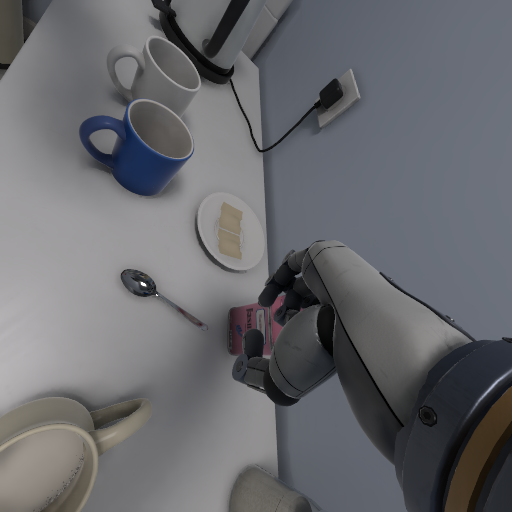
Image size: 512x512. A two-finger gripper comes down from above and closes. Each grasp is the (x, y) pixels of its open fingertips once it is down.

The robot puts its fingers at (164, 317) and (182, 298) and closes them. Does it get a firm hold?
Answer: Yes

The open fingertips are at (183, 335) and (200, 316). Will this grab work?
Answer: No

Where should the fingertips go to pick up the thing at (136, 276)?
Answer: [[154, 308], [168, 291]]

